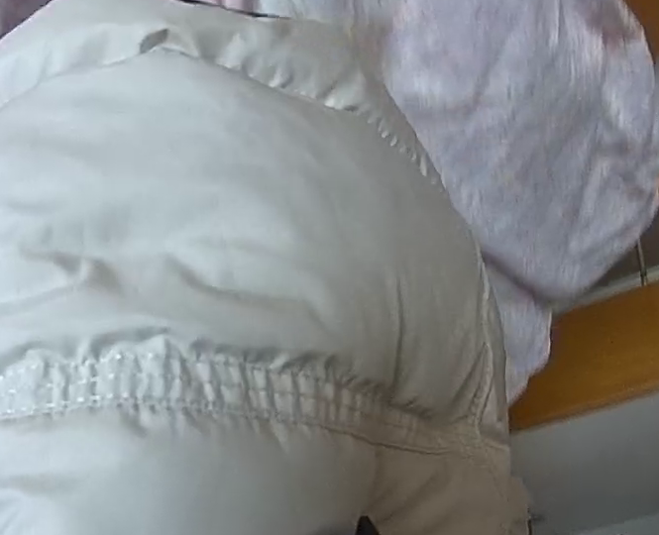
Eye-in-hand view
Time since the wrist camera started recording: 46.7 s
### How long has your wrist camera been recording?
46.7 seconds

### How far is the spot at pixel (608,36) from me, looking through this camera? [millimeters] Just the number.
405

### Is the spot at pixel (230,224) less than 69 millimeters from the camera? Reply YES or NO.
NO

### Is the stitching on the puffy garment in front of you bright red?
No, the stitching is pale, a whitish colour.

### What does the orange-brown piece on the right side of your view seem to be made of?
It seems to be made of wood.

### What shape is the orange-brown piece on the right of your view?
A long, straight bar

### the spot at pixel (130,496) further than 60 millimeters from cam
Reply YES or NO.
YES

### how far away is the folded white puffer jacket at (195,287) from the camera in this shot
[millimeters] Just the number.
95

